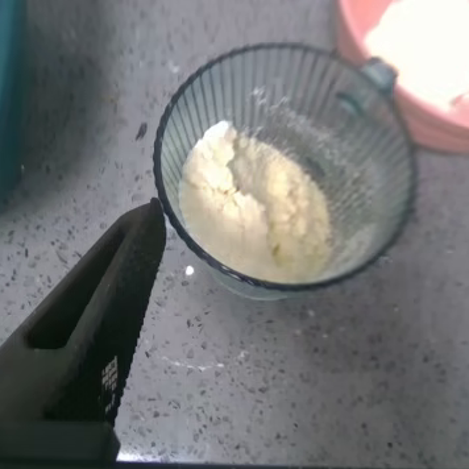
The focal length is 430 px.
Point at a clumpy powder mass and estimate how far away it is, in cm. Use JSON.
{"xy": [253, 204], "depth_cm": 16.6}
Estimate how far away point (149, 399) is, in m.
0.21
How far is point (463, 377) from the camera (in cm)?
23.6
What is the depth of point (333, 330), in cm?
23.3
